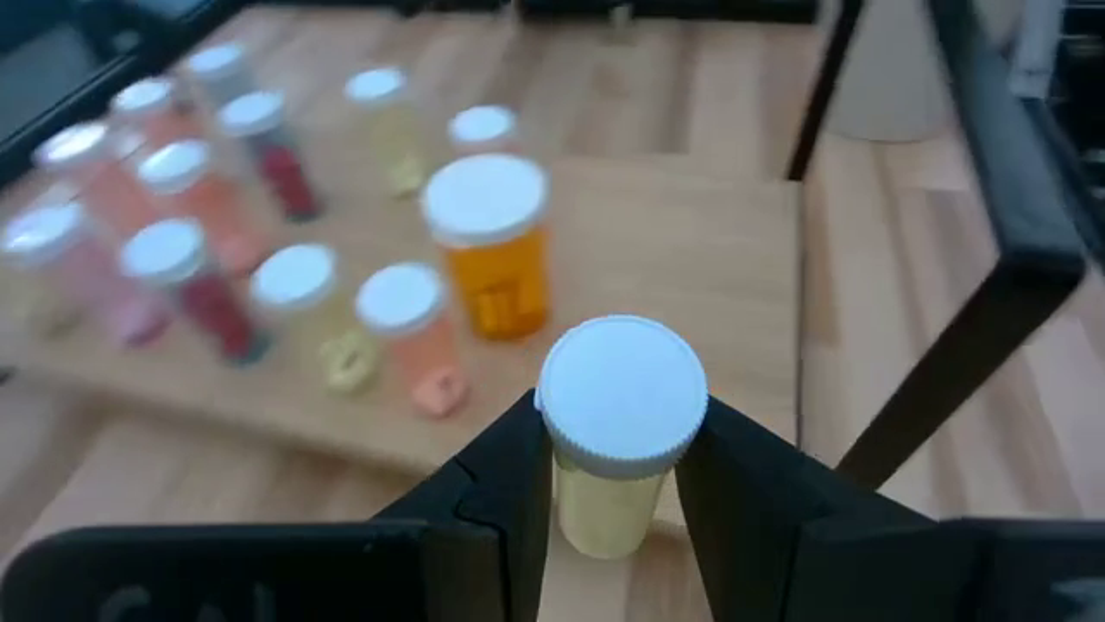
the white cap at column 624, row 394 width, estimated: 2.5 cm
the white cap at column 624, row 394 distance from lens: 8.2 cm
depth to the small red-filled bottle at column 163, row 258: 19.7 cm
